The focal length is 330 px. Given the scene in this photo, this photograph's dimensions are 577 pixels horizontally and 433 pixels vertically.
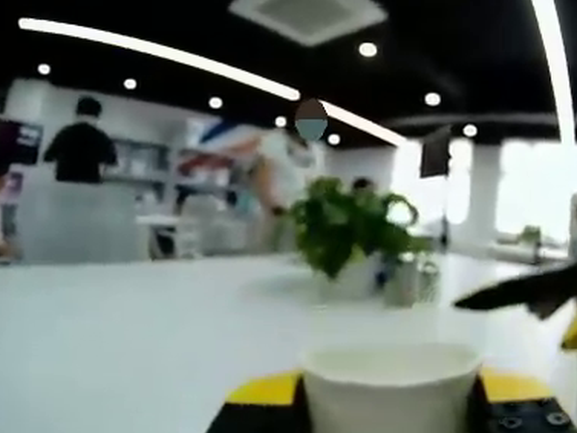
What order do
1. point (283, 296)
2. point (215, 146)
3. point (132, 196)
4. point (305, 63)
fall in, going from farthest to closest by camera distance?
point (215, 146) → point (305, 63) → point (132, 196) → point (283, 296)

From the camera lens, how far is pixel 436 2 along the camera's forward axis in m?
2.24

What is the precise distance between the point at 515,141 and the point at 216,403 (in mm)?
5866

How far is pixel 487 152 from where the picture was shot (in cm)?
482.4

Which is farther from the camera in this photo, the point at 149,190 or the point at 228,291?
the point at 149,190

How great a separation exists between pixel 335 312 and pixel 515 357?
15.11 inches

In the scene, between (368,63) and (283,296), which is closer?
(283,296)

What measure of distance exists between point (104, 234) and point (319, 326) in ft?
2.75

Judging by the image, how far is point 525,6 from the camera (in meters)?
1.82

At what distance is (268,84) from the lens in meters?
4.05

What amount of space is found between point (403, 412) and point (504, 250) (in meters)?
3.48

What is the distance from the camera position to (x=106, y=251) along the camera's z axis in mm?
1008

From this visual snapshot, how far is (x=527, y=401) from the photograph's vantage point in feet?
0.20

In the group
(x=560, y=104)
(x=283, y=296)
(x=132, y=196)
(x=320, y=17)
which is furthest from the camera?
(x=560, y=104)

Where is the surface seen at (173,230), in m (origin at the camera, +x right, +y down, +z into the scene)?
(-1.005, 0.103, 2.703)

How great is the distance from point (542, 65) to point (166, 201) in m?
5.54

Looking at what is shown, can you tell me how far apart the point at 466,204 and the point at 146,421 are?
5770 millimetres

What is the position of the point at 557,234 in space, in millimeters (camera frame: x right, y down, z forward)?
(4171, 242, 3840)

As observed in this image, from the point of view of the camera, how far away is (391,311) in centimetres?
69.5

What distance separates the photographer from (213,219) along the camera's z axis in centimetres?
286.5

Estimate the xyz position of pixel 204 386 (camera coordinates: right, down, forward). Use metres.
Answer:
(-0.116, 0.201, 0.356)

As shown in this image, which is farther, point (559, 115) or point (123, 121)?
point (123, 121)

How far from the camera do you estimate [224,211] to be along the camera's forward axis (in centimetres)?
297.0
